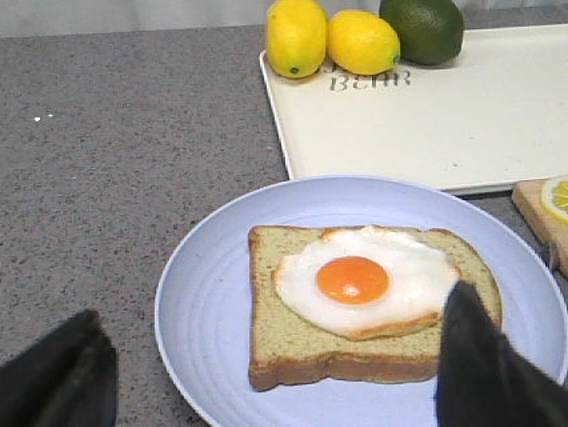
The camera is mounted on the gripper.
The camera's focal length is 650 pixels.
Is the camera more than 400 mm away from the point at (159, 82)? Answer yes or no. Yes
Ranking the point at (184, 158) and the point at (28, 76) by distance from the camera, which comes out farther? The point at (28, 76)
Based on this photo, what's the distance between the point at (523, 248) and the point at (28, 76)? ~492 mm
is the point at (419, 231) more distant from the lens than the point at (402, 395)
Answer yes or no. Yes
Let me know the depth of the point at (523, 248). ~391 mm
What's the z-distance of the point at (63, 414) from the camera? ~89 mm
